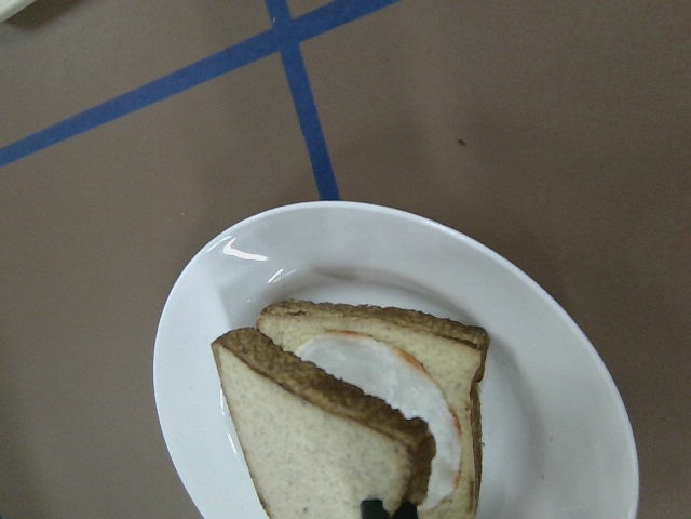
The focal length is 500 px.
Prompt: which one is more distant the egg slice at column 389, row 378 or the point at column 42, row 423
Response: the point at column 42, row 423

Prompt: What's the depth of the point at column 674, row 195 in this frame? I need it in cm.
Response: 18.1 centimeters

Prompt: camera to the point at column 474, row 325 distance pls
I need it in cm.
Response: 20.1 centimeters

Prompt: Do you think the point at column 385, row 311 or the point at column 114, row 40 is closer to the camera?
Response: the point at column 385, row 311

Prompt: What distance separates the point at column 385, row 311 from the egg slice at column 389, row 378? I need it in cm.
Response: 2.9 centimeters

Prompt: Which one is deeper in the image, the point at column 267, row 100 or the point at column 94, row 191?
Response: the point at column 94, row 191

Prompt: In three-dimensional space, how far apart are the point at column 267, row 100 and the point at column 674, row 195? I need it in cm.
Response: 17.2 centimeters

